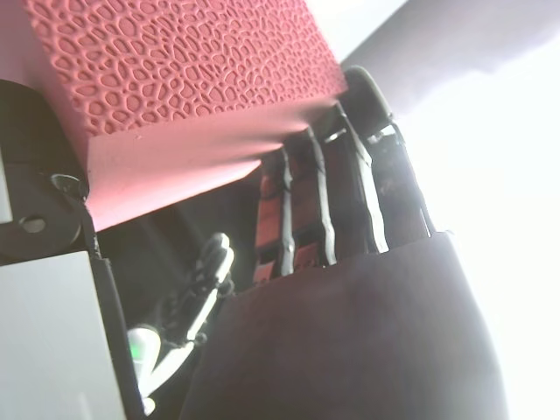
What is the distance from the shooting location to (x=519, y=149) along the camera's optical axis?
0.346 metres

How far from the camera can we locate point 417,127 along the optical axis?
0.416 meters

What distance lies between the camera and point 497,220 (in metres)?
0.400

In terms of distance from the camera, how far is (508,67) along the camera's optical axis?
12.27 inches

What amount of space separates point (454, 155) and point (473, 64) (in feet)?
0.376

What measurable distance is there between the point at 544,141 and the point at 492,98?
0.077 meters

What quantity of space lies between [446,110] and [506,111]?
2.64 inches

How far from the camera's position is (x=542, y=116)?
316mm

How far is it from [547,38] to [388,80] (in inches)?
6.96

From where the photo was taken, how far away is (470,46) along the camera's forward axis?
32.3 cm

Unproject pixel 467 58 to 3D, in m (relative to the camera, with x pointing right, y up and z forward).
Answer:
(0.195, 0.192, 0.331)

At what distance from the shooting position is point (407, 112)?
1.361 ft

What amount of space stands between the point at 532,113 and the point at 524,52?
65 mm

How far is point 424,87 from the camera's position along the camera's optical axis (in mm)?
379

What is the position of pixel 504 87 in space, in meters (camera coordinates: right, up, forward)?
(0.233, 0.155, 0.324)

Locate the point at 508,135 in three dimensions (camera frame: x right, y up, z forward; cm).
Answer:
(25.3, 10.7, 34.6)

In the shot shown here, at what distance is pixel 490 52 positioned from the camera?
0.314m

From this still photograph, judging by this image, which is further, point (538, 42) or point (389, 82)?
point (389, 82)

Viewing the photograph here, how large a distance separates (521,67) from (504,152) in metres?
0.097
